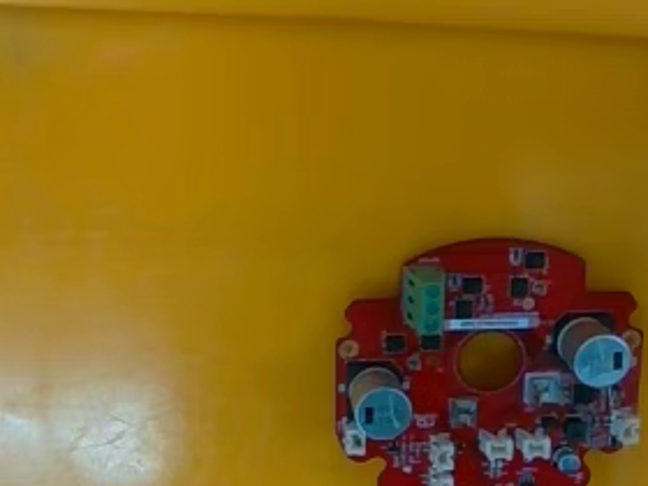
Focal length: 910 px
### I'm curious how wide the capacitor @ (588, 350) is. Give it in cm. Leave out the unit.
2.0

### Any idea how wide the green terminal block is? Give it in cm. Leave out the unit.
1.2

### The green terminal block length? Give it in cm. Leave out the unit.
2.0

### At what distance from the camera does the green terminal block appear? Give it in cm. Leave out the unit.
25.5

